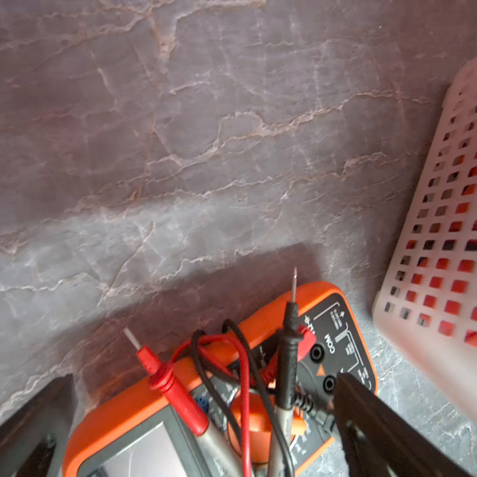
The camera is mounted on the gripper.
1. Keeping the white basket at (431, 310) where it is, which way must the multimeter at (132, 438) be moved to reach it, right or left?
Right
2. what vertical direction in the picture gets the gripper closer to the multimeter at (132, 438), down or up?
Down
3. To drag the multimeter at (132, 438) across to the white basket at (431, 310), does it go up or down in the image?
Up
